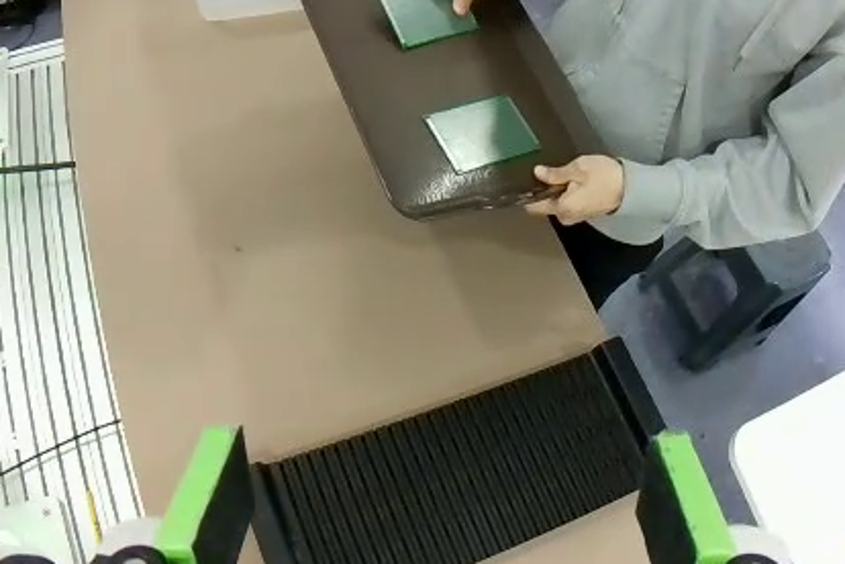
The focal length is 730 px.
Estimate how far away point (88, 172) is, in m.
0.905
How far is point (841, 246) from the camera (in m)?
2.242
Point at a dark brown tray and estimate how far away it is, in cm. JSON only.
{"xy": [390, 84], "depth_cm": 81.2}
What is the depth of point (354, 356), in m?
0.846
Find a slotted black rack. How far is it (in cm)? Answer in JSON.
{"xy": [364, 518], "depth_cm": 73.6}
